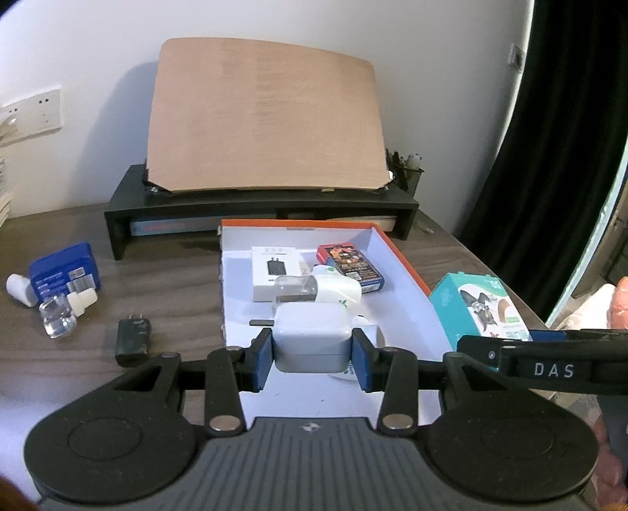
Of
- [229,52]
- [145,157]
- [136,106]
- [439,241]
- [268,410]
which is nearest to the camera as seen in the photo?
[268,410]

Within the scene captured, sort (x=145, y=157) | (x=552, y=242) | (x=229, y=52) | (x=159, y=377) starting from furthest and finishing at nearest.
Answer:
(x=552, y=242), (x=145, y=157), (x=229, y=52), (x=159, y=377)

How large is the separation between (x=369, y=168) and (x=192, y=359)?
393mm

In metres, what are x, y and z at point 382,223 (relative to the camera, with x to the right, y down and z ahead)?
(0.123, -0.080, 0.511)

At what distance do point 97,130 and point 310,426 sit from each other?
59.1cm

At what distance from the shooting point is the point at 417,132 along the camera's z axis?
0.643 m

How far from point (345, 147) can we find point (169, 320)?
1.204ft

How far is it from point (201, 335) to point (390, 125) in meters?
0.597

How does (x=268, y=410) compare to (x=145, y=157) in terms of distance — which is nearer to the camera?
(x=268, y=410)

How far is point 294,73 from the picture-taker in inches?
16.06

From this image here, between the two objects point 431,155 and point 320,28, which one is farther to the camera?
point 431,155

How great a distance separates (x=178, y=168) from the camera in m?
0.350

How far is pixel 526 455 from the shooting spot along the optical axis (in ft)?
0.131

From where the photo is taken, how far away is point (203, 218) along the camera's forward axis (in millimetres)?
415

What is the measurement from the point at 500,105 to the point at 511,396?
95.7 centimetres

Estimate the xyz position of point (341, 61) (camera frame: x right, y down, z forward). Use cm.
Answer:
(5.2, -37.8, 43.9)

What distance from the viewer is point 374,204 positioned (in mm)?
443

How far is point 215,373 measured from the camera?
3.31 inches

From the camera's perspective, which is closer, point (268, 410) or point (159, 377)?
point (159, 377)

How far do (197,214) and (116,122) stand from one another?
26.3cm

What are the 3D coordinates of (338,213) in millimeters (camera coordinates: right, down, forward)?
(40, -88, 463)

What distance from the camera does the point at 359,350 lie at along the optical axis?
121mm

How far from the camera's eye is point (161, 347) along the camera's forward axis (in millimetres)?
256
